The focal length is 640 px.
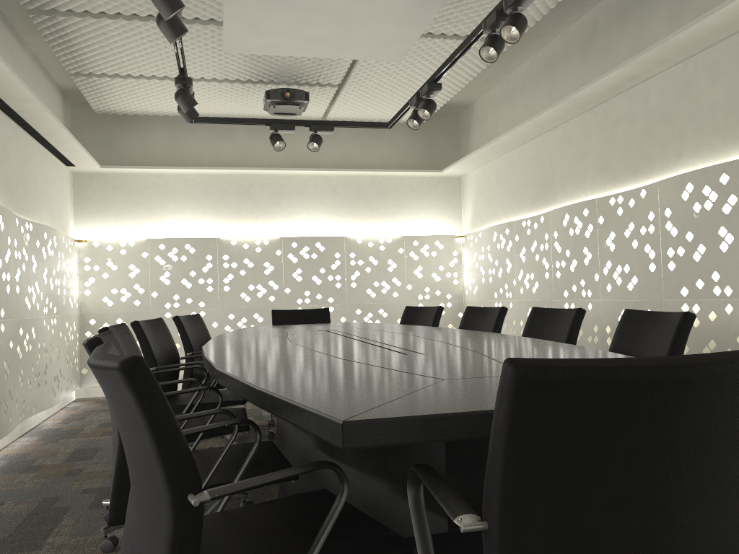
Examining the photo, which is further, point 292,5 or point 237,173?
point 237,173

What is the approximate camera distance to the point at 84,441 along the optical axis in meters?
3.89

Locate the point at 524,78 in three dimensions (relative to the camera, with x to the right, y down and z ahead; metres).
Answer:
(1.25, -1.60, 5.16)

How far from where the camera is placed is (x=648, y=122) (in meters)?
3.69

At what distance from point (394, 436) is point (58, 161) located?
5.18 meters

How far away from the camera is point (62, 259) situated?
16.6 ft

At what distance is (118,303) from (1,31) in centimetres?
244

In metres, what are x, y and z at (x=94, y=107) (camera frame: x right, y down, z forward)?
(-2.31, -1.43, 5.38)

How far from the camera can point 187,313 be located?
19.1ft

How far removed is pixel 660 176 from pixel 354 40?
6.09 feet

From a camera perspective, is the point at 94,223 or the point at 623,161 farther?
the point at 94,223

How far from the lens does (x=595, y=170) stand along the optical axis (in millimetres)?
4222

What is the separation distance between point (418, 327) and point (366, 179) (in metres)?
3.20

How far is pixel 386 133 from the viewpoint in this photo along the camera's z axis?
6423 millimetres

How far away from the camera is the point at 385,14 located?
301 centimetres

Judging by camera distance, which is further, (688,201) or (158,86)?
(158,86)

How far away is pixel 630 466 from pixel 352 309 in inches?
212

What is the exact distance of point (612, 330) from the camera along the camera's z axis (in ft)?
12.9

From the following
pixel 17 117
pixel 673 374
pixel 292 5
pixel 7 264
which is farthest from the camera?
pixel 17 117

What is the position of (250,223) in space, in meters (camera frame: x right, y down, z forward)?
(-1.14, -0.51, 6.09)

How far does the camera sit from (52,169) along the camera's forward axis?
5.07 metres

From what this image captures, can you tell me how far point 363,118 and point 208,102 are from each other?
145cm

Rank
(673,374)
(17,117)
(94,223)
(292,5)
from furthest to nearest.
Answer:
(94,223) → (17,117) → (292,5) → (673,374)
